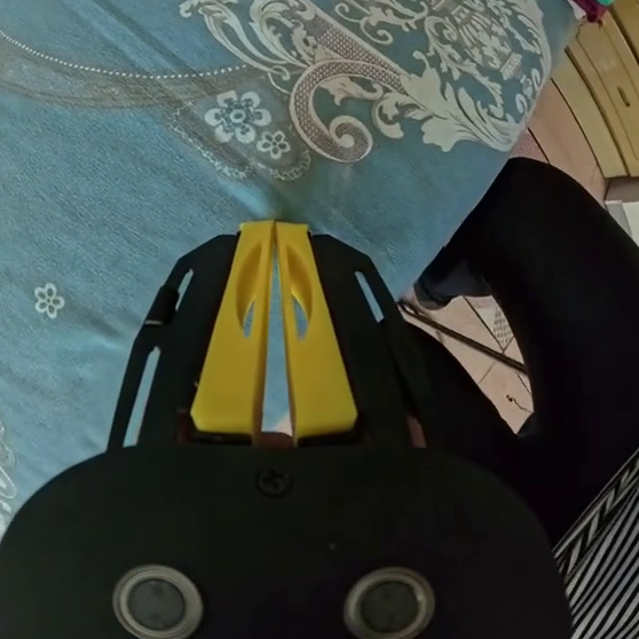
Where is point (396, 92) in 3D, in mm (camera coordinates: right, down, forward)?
(54, -140, 167)

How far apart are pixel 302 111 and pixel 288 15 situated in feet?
0.235

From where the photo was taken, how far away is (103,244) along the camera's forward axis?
14.6 centimetres

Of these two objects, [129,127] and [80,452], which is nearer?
[129,127]

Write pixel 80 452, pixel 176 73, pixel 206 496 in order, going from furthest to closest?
pixel 80 452
pixel 176 73
pixel 206 496

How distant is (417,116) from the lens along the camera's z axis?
17.3 cm

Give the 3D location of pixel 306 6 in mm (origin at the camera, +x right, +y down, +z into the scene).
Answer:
(-1, -196, 139)

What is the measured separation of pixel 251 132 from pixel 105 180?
8.8 centimetres

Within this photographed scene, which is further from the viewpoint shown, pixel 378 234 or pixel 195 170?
pixel 378 234

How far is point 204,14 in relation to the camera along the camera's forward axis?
0.125 meters

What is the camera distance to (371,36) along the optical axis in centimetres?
15.4

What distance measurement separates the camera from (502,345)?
907 millimetres

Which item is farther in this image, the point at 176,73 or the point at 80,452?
the point at 80,452

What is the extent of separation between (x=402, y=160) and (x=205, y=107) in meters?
0.122

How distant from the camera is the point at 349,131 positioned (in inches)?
6.51

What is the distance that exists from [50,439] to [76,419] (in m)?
0.031

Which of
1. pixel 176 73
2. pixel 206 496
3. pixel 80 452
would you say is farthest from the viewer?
pixel 80 452

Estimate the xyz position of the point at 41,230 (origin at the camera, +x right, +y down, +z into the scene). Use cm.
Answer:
(-15.9, -4.2, 13.4)

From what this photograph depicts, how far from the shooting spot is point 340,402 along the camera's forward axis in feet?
0.242

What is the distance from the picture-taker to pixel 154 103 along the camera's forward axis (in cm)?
13.4

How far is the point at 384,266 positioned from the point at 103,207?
16.6cm

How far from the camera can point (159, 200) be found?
149 mm

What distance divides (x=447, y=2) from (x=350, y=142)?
0.541 ft
